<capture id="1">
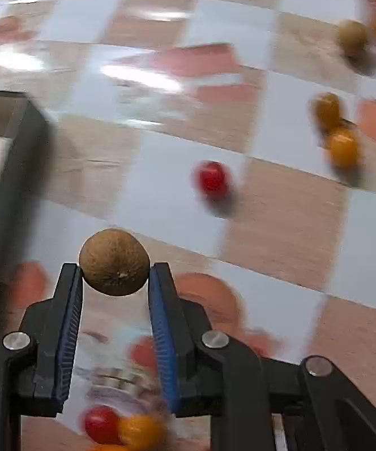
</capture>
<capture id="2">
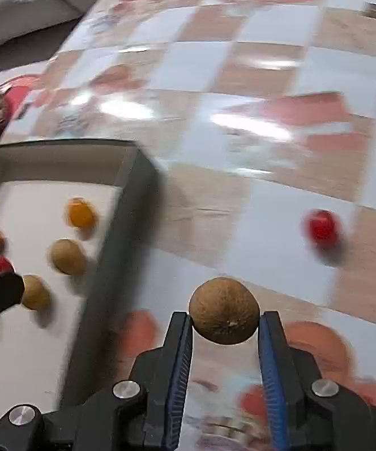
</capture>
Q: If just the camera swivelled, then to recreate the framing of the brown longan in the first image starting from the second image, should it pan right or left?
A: Right.
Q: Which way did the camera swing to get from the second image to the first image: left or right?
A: Right.
